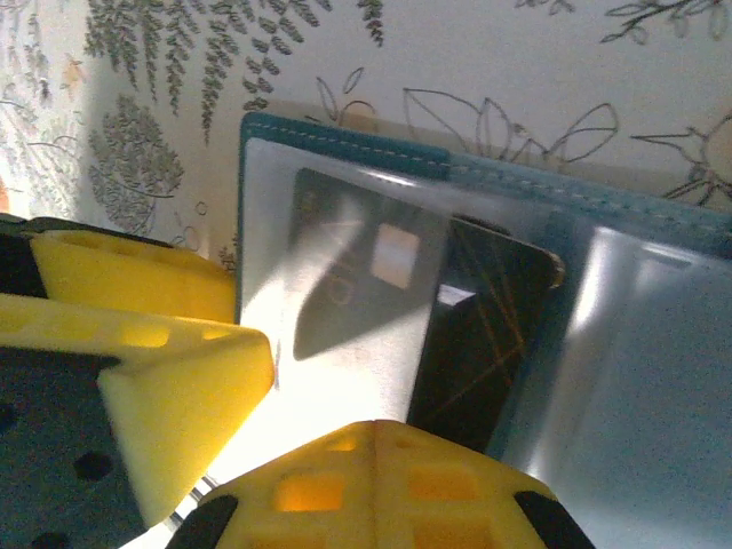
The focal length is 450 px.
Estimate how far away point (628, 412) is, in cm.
6.7
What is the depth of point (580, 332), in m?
0.069
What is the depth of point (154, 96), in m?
0.146
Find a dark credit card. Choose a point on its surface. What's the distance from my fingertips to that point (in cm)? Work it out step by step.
Where the fingertips would meet: pixel (375, 444), depth ~ 9.3 cm
Dark credit card: pixel (496, 279), depth ~ 7.4 cm
Ahead = object depth - fingertip depth = 7.4 - 9.3 = -1.9 cm
Right of the fingertips ~ 2.0 cm
Down from the fingertips ~ -3.5 cm
Straight-line distance = sqrt(ahead**2 + right**2 + down**2) = sqrt((-1.9)**2 + 2.0**2 + (-3.5)**2) = 4.5 cm
